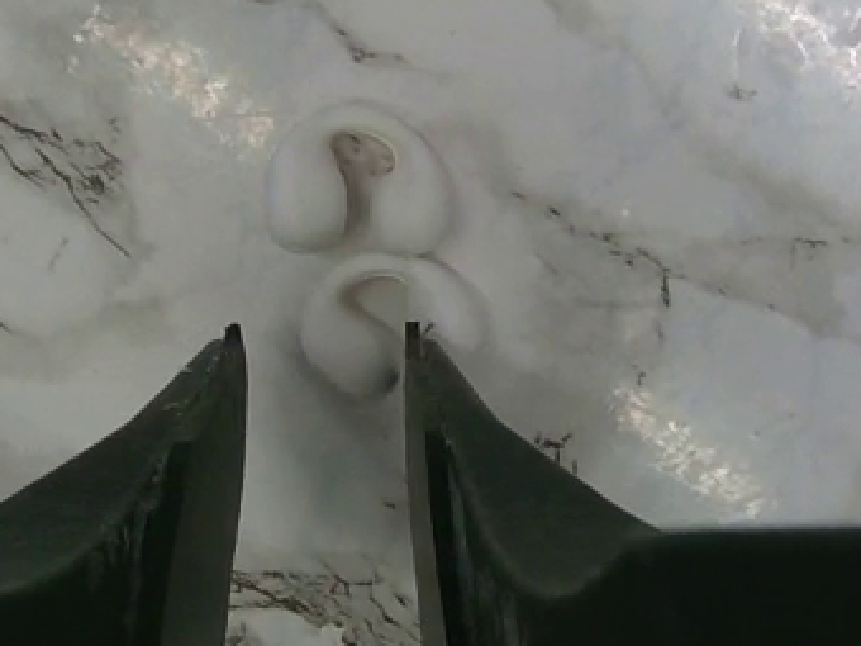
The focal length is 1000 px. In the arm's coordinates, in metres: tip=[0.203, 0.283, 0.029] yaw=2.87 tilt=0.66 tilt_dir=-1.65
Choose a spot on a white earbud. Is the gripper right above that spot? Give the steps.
White earbud: pixel (411, 206)
Where the gripper would land: (341, 333)
Error right in the picture ~ 0.012 m
Error up in the picture ~ 0.022 m
Picture right, in the arm's axes = (cos(yaw), sin(yaw)) = (cos(2.87), sin(2.87)) = (-0.963, 0.268)
Picture up, in the arm's axes = (-sin(yaw), cos(yaw)) = (-0.268, -0.963)
Move = error right * picture right + error up * picture up = 0.012 * (-0.963, 0.268) + 0.022 * (-0.268, -0.963) = (-0.017, -0.018) m
Target = tip + move = (0.203, 0.283) + (-0.017, -0.018) = (0.186, 0.265) m
Distance to move = sqrt((-0.017)**2 + (-0.018)**2) = 0.025 m
Lined up (within 0.02 m)? 0.025 >= 0.02, so no
